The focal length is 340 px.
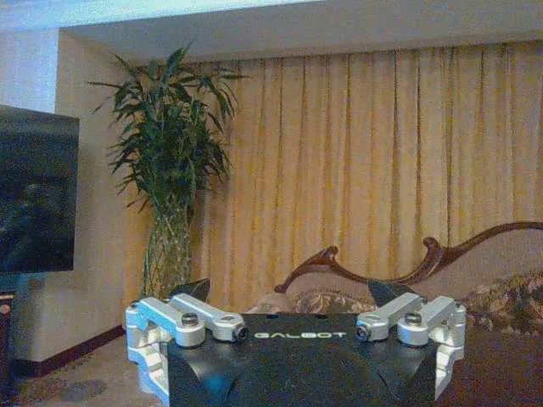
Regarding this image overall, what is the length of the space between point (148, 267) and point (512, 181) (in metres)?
2.48

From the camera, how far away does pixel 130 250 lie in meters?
2.82

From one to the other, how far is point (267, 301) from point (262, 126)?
141.8cm

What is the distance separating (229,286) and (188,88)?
1620mm

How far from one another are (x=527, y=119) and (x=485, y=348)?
2280 mm

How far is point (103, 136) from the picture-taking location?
8.472ft

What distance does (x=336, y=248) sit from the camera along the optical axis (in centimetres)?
200.3

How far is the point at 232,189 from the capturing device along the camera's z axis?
105.55 inches

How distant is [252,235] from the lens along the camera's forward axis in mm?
2646

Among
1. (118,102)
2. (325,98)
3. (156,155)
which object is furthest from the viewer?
(325,98)

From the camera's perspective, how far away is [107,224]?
265.6cm

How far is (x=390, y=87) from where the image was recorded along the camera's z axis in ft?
8.10

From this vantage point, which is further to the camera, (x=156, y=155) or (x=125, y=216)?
(x=125, y=216)

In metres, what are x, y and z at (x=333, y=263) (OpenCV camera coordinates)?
(0.355, 0.334, 1.998)

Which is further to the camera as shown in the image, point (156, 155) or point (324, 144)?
point (324, 144)

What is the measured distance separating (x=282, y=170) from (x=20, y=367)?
2.19 metres

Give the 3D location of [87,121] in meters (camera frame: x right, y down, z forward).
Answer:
(-1.364, -0.631, 2.433)

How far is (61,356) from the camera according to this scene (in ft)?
7.35

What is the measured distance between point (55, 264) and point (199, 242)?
1015mm

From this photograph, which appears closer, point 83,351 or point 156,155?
point 156,155

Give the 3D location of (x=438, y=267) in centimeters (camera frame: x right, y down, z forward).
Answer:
(93.4, 34.1, 188.6)

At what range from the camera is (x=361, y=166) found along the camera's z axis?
97.66 inches

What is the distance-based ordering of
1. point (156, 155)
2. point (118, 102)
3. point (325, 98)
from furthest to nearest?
point (325, 98) > point (118, 102) > point (156, 155)
